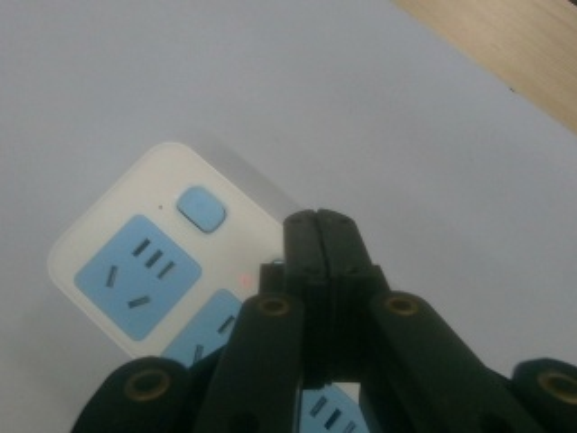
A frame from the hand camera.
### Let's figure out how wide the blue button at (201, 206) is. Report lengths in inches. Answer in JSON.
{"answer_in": 0.5}

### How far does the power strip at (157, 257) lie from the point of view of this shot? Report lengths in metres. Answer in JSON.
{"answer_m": 0.143}

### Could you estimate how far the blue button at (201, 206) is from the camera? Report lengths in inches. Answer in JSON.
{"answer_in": 5.8}

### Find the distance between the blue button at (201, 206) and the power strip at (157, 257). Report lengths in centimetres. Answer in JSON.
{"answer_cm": 2.4}

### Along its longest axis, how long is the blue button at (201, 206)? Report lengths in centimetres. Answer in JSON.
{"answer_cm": 1.8}

